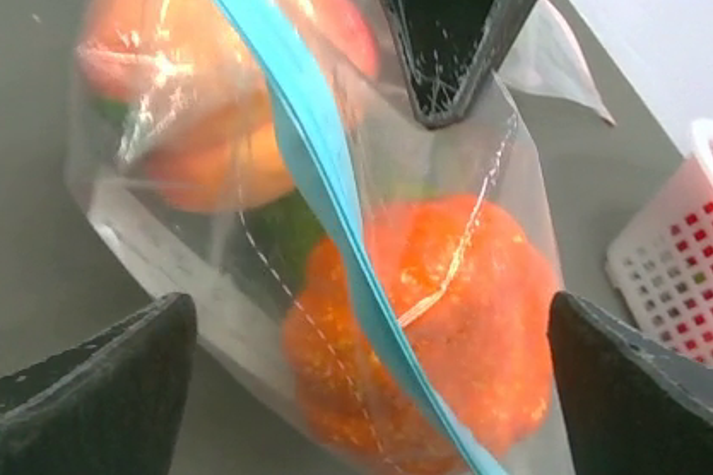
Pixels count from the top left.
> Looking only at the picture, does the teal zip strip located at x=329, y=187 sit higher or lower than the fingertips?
Higher
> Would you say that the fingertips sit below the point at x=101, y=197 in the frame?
Yes
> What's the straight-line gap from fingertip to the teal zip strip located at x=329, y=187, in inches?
Around 1.5 in
